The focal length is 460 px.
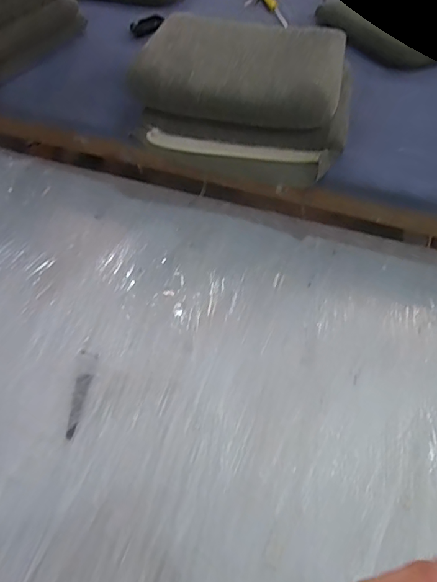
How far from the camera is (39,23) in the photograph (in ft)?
3.721

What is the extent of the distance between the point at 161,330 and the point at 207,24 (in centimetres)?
74.7

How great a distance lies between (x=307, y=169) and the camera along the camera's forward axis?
1020 mm

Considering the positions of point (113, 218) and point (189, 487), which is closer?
point (189, 487)

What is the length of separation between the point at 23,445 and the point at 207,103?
2.321 ft

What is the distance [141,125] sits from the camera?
990 millimetres

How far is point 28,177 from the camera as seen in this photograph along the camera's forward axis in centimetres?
112.9

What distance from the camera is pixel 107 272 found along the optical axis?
3.102ft

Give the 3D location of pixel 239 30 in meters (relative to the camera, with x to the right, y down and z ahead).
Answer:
(0.049, -0.615, 1.090)

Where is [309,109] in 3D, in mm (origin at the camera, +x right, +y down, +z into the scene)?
(175, -349, 886)

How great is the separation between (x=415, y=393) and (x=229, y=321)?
0.347 meters

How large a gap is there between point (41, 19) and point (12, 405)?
93.9 centimetres

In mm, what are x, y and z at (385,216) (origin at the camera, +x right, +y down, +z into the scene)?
(377, -169, 1045)

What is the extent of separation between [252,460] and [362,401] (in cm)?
21.5

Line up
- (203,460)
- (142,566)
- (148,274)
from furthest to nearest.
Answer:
(148,274), (203,460), (142,566)

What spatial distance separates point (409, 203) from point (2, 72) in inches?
39.38

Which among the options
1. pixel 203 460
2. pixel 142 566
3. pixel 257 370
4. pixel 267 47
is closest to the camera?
pixel 142 566

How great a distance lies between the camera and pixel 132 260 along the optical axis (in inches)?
37.97

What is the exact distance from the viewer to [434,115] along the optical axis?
3.371 ft

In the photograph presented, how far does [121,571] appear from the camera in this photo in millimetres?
622

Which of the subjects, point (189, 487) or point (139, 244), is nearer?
point (189, 487)

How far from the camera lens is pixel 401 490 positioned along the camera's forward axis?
0.691m
